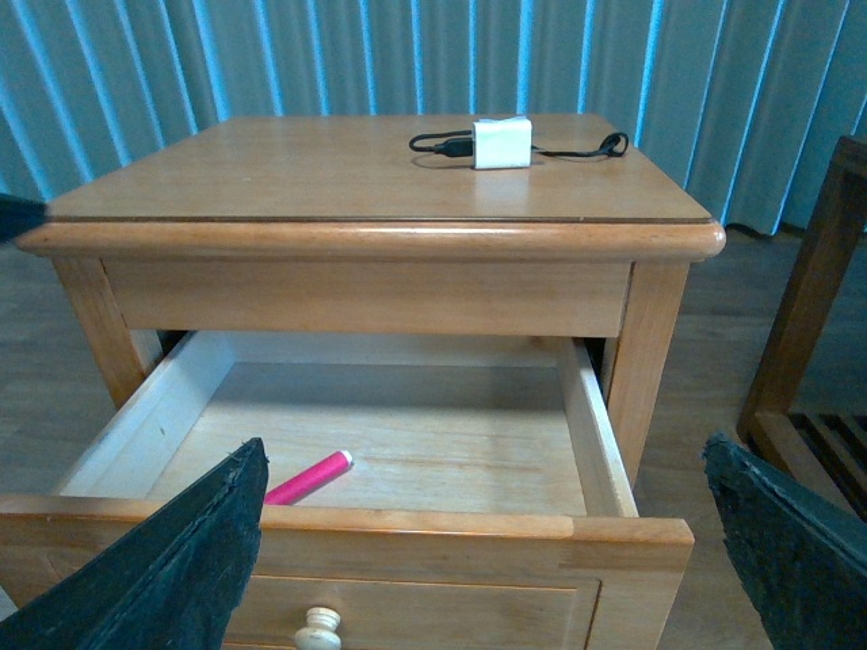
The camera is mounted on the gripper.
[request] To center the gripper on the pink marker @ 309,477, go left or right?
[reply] Left
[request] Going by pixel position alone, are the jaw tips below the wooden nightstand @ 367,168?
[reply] Yep
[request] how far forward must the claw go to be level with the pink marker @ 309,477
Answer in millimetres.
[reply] 230 mm
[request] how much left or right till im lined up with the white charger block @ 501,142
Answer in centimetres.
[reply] Right 4.6 cm
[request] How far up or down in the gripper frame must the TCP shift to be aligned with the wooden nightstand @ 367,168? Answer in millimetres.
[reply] Down 41 mm
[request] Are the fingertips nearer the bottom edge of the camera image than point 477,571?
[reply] Nope
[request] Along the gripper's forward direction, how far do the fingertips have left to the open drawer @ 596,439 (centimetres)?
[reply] 21.0 cm
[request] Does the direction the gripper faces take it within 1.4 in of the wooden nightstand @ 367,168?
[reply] Nope
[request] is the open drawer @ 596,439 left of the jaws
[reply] Nope
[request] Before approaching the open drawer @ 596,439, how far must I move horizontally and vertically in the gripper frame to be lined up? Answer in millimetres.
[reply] Right 103 mm / down 181 mm
